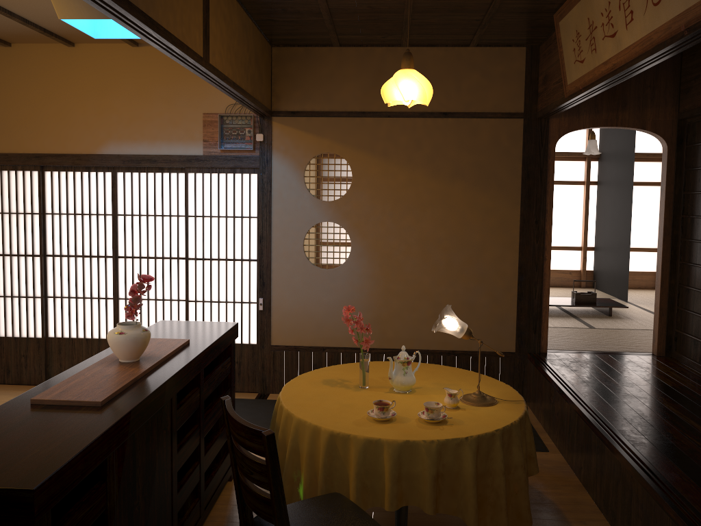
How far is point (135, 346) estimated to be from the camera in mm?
2706

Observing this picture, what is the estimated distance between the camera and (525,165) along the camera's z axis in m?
5.14

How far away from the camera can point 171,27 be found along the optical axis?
2816 millimetres

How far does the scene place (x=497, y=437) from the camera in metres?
2.77

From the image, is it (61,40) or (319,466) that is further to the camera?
(61,40)

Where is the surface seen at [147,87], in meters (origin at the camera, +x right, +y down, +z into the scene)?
(-1.77, -1.38, 5.29)

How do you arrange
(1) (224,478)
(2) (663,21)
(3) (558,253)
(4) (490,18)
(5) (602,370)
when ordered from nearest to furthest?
(2) (663,21), (1) (224,478), (4) (490,18), (5) (602,370), (3) (558,253)

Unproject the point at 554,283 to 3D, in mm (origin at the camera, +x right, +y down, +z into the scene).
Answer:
(3149, 584, 9382)

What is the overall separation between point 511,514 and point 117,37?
361 centimetres

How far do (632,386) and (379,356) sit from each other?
202cm

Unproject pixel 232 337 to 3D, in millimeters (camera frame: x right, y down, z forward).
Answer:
(-704, 548, 3619)

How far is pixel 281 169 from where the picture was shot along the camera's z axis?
208 inches

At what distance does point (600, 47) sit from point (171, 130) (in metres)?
3.51

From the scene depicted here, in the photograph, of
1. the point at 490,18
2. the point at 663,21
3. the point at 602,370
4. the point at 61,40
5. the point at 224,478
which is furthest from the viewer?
the point at 61,40

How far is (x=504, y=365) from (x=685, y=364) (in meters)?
1.43

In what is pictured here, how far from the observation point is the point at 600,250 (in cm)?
904

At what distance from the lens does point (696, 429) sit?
351cm

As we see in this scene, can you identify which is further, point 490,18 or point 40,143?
point 40,143

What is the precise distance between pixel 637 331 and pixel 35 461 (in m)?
5.87

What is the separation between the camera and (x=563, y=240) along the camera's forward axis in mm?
13436

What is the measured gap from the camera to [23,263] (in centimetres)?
772

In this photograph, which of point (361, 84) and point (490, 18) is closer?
point (490, 18)

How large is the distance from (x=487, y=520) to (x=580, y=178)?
11836 mm
